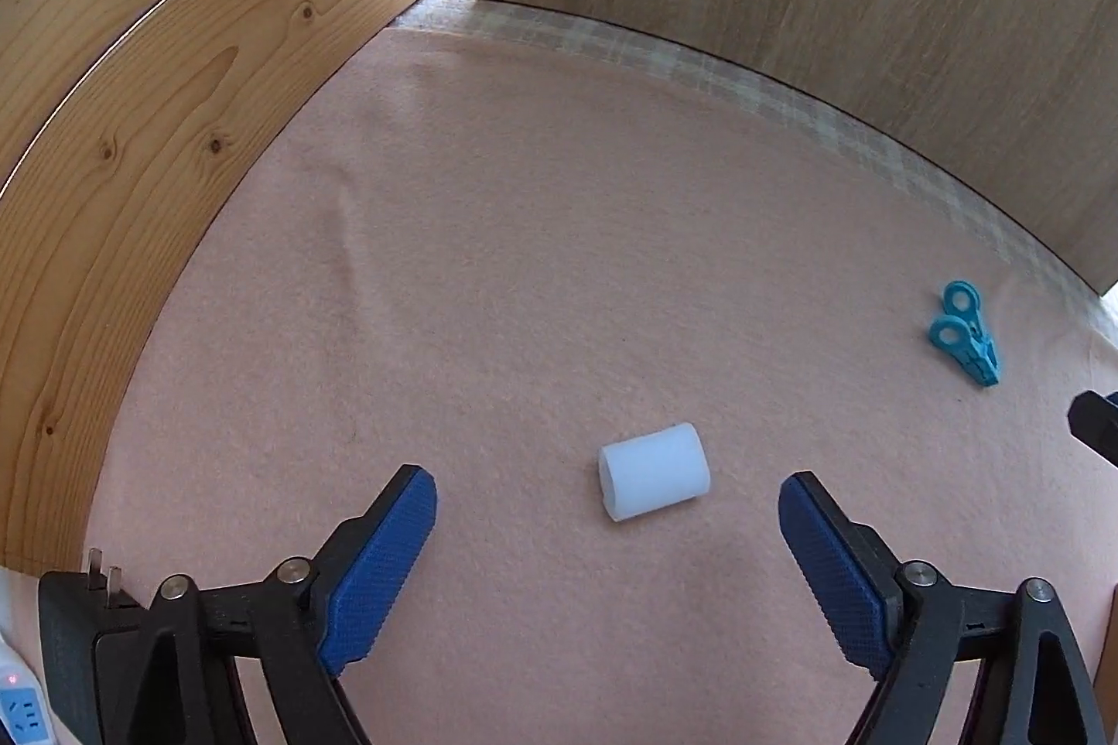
1. If a cover slid in from the right edge of the image, would the blue clip be hidden before or after the white cylinder located at [663, 468]?
before
2. Suppose the blue clip is to be moved into the white cylinder located at [663, 468]'s column of the photo. Is the needed shift toward the right?
no
3. Treated as a south-up map, would the blue clip lie to the north of the white cylinder located at [663, 468]?
no
